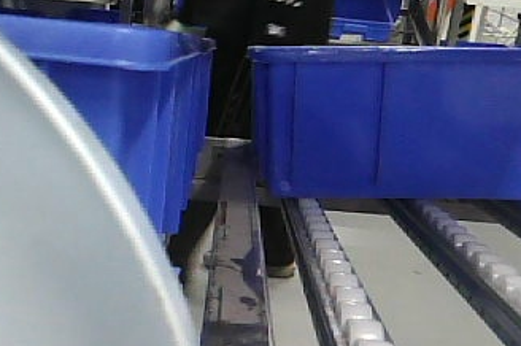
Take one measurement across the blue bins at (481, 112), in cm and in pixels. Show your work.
Physical size: about 18.3 cm
Edge pixels: (480, 198), (482, 46)
Apparent size = sqrt((482 - 480)^2 + (198 - 46)^2) = 152 px
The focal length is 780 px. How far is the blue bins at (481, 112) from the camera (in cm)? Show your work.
Depth = focal length * physical size / apparent size = 780 * 18.3 / 152 = 93.9 cm
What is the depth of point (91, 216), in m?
0.13
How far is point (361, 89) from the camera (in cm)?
90.3
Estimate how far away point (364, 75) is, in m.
0.90
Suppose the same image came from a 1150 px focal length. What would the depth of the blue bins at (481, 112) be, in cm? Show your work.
Depth = focal length * physical size / apparent size = 1150 * 18.3 / 152 = 138.5 cm
